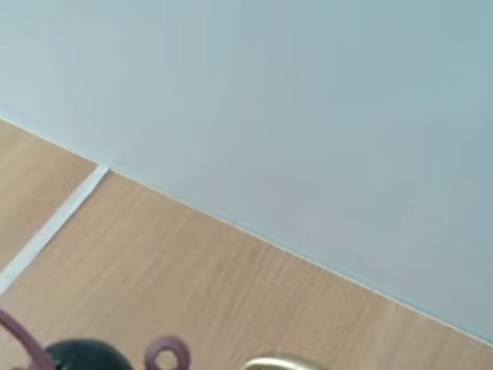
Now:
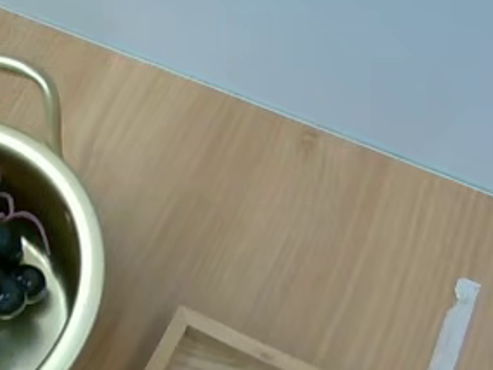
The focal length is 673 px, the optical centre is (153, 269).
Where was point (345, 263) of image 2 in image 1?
out of view
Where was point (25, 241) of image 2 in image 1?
out of view
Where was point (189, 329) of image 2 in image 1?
out of view
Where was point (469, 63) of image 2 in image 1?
out of view
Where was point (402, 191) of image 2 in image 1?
out of view
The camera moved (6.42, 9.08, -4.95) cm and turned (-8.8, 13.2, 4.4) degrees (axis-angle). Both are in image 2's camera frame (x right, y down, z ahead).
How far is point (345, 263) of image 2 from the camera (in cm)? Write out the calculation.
Match in image 1: out of view, so can't triangulate
Depth by eye ≈ 36.0 cm
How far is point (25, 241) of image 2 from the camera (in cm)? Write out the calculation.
Match in image 1: out of view, so can't triangulate
Depth by eye ≈ 34.0 cm
